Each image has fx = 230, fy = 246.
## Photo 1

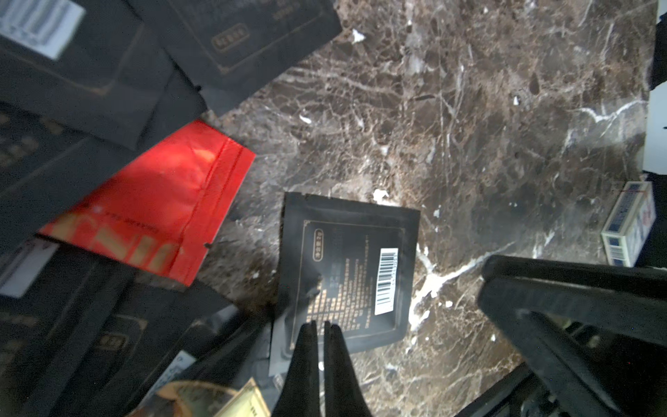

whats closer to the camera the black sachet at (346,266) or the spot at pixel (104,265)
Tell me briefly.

The spot at pixel (104,265).

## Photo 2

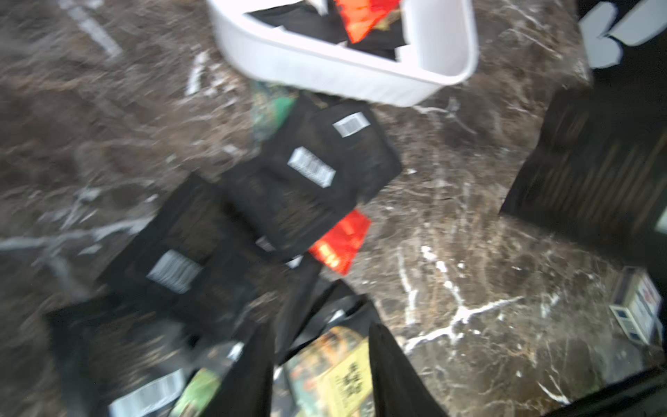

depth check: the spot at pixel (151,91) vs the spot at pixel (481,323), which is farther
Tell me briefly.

It would be the spot at pixel (481,323).

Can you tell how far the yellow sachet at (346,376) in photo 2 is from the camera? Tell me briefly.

Roughly 17.7 centimeters.

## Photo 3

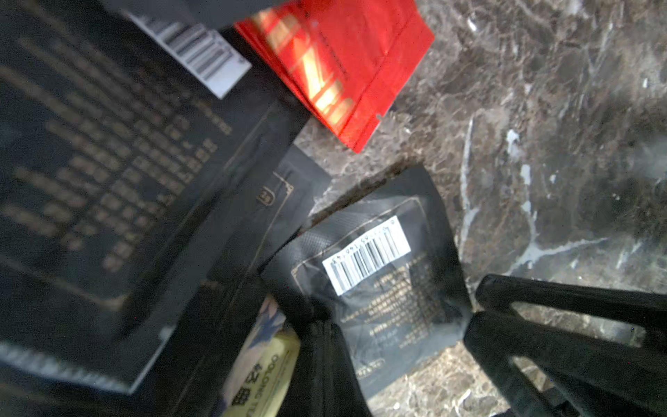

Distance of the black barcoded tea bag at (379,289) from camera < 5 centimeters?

no

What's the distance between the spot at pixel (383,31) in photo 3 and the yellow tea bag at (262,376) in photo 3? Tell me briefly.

Around 12.3 centimeters.

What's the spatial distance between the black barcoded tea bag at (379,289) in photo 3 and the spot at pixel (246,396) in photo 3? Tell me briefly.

Somewhere around 6.2 centimeters.

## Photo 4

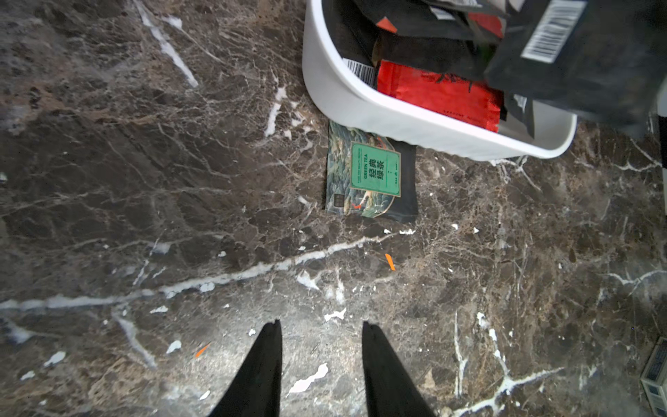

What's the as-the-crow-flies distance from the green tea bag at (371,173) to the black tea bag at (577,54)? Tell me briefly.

The distance is about 12.9 centimeters.

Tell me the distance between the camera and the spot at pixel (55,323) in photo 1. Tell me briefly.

Maybe 7.5 centimeters.

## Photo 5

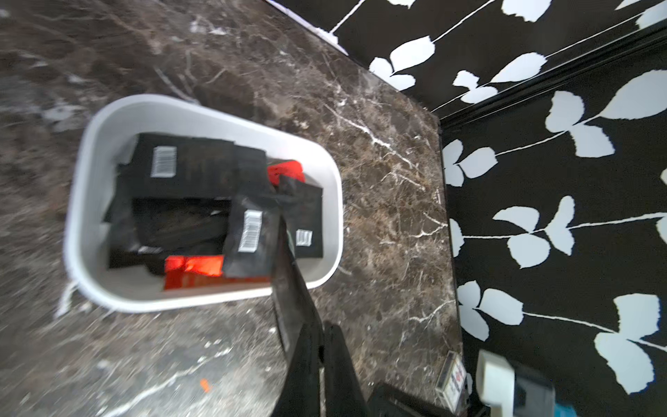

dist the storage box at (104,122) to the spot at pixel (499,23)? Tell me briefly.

Just about 59.7 centimeters.

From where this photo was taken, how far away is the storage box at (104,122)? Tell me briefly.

About 17.7 centimeters from the camera.

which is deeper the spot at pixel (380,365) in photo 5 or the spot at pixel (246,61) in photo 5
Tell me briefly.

The spot at pixel (380,365) in photo 5 lies farther out.

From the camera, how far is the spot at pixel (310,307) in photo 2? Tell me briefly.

Somewhere near 18.9 centimeters.

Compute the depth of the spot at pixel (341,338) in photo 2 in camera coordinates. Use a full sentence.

The spot at pixel (341,338) in photo 2 sits about 18.5 centimeters away.

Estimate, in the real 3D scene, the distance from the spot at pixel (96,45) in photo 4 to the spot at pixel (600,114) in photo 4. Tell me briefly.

Somewhere around 29.6 centimeters.

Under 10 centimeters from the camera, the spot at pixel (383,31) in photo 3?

yes

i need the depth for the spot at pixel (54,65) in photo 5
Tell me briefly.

The depth is 20.9 centimeters.

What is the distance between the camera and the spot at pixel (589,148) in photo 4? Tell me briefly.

Looks like 33.3 centimeters.

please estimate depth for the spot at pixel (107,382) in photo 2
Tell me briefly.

That's 13.9 centimeters.

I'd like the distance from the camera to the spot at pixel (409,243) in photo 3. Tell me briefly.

Roughly 9.6 centimeters from the viewpoint.

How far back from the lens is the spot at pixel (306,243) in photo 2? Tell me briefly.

About 17.8 centimeters.

